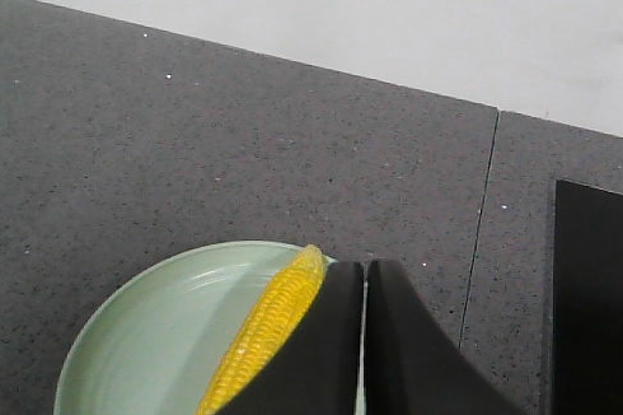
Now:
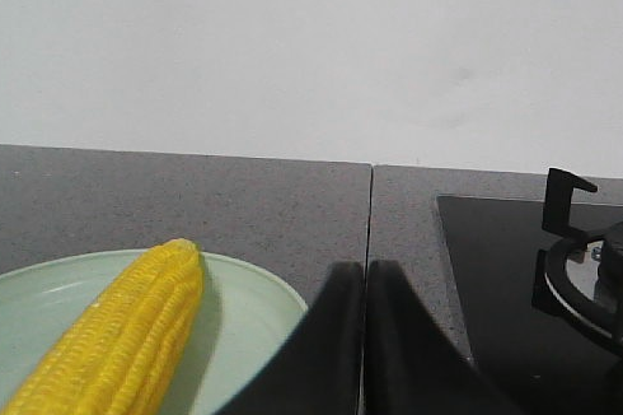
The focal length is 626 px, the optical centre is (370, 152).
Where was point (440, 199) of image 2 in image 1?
[559, 184]
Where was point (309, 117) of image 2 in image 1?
[444, 54]
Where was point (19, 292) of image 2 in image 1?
[177, 277]
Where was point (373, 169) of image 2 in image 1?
[497, 119]
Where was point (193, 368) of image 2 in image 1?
hidden
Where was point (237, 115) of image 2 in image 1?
[372, 39]
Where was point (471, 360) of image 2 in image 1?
out of view
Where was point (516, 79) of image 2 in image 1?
out of view
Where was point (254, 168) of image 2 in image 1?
[382, 101]
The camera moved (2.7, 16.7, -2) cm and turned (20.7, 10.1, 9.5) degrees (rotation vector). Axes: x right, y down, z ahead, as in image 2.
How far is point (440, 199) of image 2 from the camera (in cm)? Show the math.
Same point in image 1: (559, 184)
Lens distortion: small
With the camera's turn undone = (559, 184) rotated by (-20.7, -10.1, -9.5) degrees = (475, 394)
Parallax in y = 394 − 199 = 195 px
Pixels from centre = 394 − 152 = 242 px
Depth = (focal length × move down − pixels from centre × move ahead) / parallax = (626 × 16.7 − 242 × (-2)) / 195 = (10454.2 − (-484)) / 195 = 10938.2 / 195 = 56.1 cm
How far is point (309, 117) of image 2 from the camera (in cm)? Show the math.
Same point in image 1: (444, 54)
Lens distortion: small
With the camera's turn undone = (444, 54) rotated by (-20.7, -10.1, -9.5) degrees = (334, 281)
Parallax in y = 281 − 117 = 164 px
Pixels from centre = 281 − 152 = 129 px
Depth = (focal length × move down − pixels from centre × move ahead) / parallax = (626 × 16.7 − 129 × (-2)) / 164 = (10454.2 − (-258)) / 164 = 10712.2 / 164 = 65.3 cm
